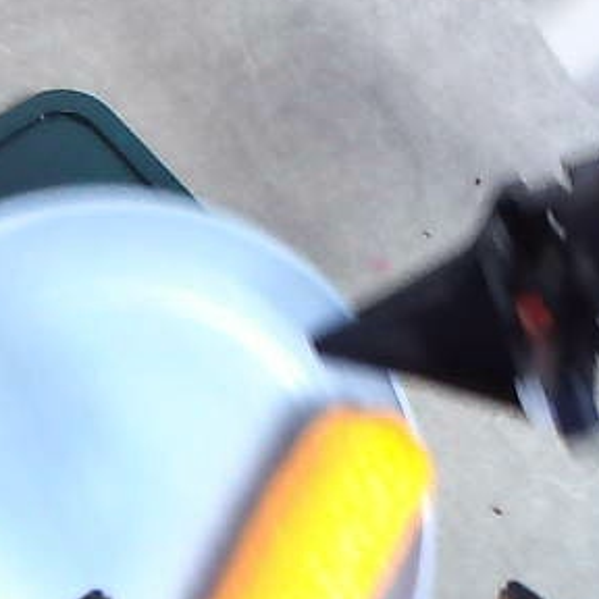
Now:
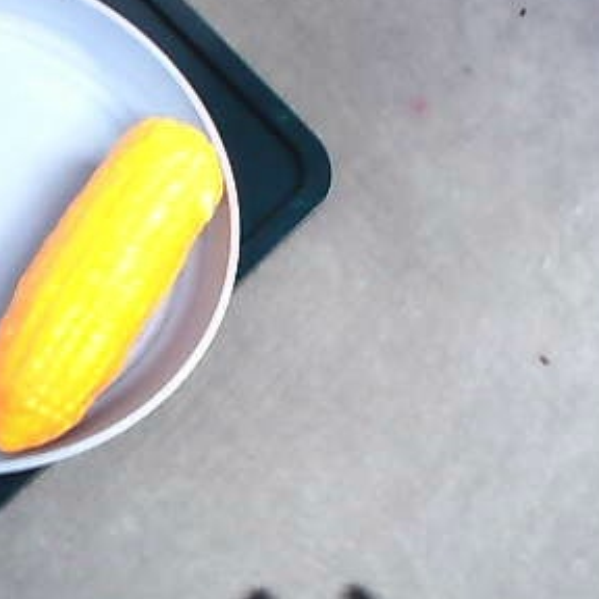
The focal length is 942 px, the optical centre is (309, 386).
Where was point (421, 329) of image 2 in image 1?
hidden
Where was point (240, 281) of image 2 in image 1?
hidden
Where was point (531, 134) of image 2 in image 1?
hidden
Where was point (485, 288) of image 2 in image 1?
[441, 439]
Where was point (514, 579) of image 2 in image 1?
out of view
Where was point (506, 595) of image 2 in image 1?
out of view
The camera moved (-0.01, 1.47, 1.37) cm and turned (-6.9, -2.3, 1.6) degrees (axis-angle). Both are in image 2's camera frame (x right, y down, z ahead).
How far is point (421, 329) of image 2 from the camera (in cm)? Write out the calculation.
In image 1: hidden, so can't triangulate
Depth by eye ≈ 42.1 cm
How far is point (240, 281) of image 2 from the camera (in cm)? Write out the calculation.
In image 1: hidden, so can't triangulate
Depth by eye ≈ 39.6 cm
